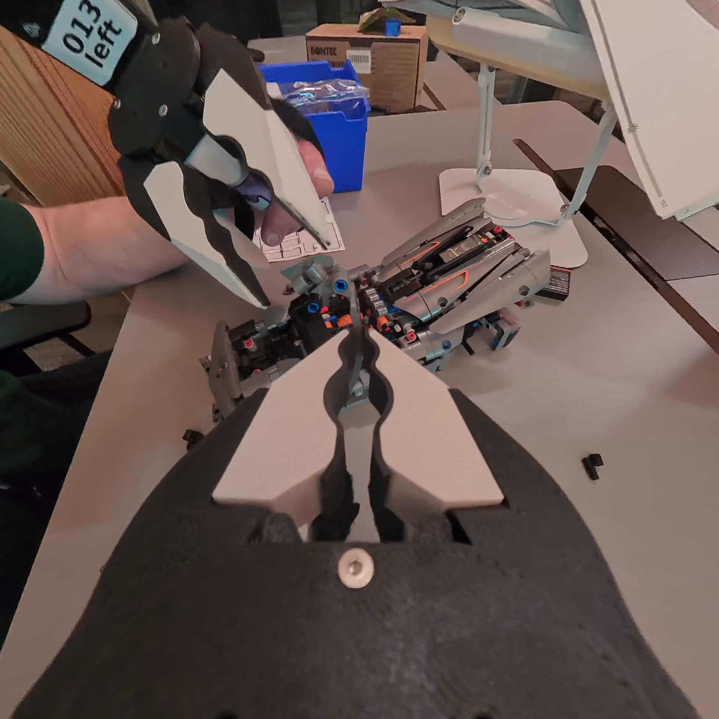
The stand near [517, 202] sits 415 millimetres from the camera.
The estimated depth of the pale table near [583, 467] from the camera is 233 millimetres.
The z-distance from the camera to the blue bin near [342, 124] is 375 millimetres.
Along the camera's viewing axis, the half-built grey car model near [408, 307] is 242 millimetres out.
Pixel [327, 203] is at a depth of 441 millimetres.
